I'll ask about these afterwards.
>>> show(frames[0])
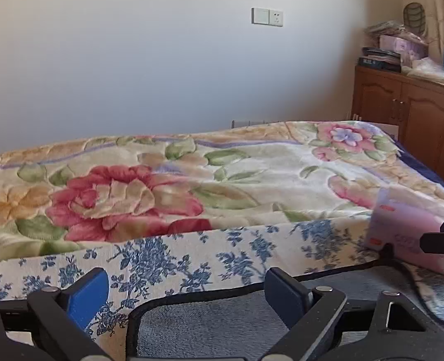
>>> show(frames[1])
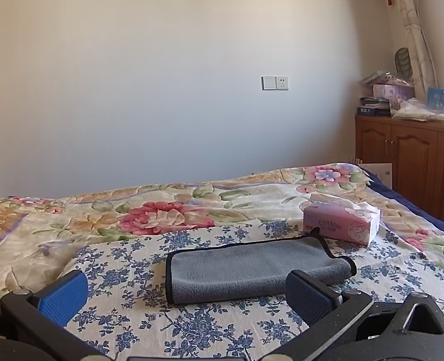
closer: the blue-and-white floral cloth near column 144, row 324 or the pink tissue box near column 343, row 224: The blue-and-white floral cloth
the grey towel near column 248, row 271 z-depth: 0.49 m
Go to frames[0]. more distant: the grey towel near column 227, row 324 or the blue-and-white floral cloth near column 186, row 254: The blue-and-white floral cloth
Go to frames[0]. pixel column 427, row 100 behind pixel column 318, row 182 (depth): 0.58 m
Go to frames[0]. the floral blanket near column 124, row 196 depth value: 0.51 m
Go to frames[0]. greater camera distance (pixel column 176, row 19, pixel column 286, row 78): Pixel column 286, row 78
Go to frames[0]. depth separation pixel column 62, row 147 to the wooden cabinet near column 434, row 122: 0.47 m
